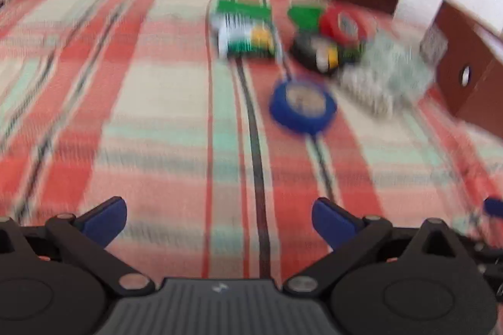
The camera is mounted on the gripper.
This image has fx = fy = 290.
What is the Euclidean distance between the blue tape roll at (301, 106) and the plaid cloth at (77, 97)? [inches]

6.8 inches

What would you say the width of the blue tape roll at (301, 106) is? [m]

0.049 metres

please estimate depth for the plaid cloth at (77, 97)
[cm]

20.8 centimetres

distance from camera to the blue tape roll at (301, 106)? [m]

0.205 metres

